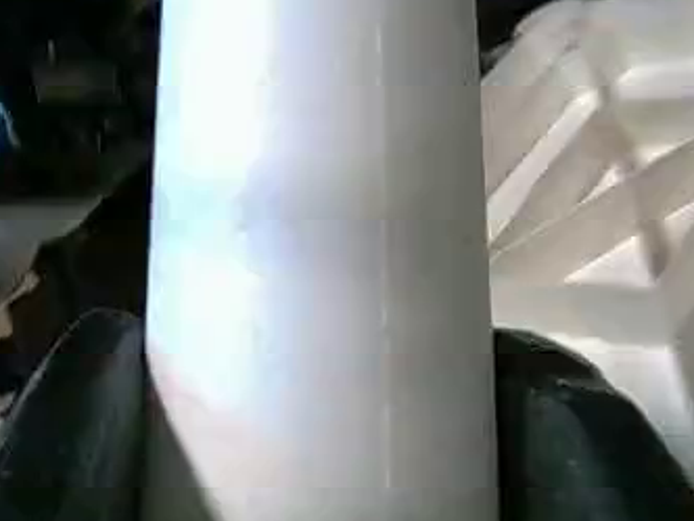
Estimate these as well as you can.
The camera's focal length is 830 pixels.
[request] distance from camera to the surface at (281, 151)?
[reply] Roughly 8.8 cm
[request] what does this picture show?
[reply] a close-up of a smooth white tube-like object between two dark gripper fingers, with a ribbed white plastic-looking piece on the right and a dark, cluttered background on the left.
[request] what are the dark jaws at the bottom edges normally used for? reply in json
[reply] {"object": "gripper jaws", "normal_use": "grasping and holding objects"}
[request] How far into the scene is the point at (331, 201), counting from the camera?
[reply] Roughly 8.6 cm
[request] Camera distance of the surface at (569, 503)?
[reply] Roughly 7.8 cm
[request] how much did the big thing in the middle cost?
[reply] can't tell its price from the photo.
